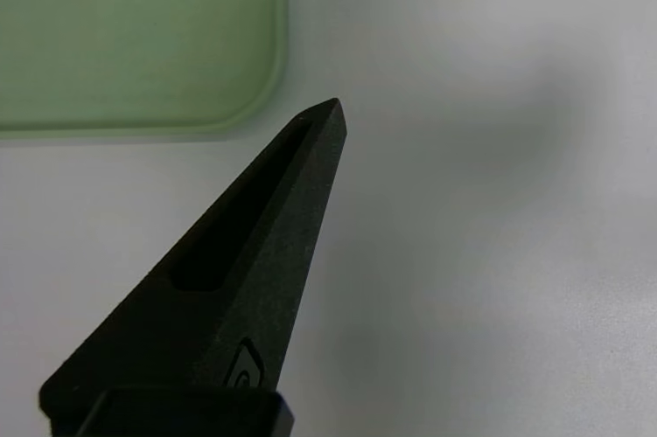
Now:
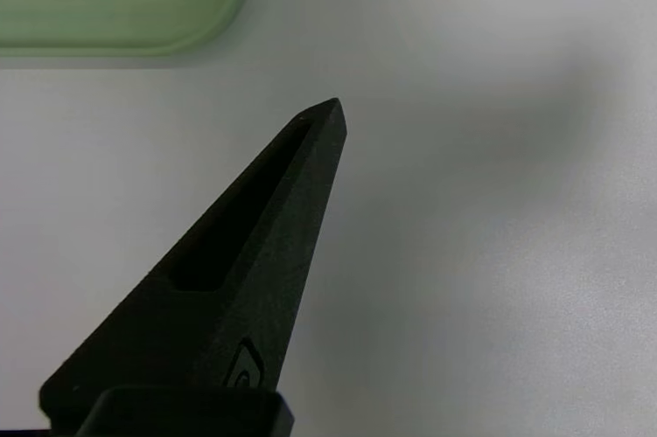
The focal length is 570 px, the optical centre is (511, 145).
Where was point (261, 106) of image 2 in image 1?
hidden
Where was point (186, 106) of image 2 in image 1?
[230, 174]
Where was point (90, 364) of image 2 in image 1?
on the gripper
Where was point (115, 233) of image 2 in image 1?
hidden
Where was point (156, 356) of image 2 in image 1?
on the gripper
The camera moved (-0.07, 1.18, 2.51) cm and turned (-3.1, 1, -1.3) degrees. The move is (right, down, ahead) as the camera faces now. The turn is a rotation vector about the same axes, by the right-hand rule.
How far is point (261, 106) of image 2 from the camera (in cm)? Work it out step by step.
Match in image 1: hidden, so can't triangulate
Depth ≈ 21.8 cm
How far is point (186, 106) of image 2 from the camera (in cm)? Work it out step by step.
Match in image 1: (230, 174)
Lens distortion: small
Corrected for the turn = (230, 174) rotated by (3.1, -1, 1.3) degrees = (218, 137)
Shift in x = 218 - 186 = 32 px
Pixels from centre = 218 - 511 = -293 px
Depth = (focal length · move right - pixels from centre · move ahead) / shift = (570 · (-0.07) - (-293) · 2.51) / 32 = (-39.9 - (-735.43)) / 32 = 695.53 / 32 = 21.7 cm
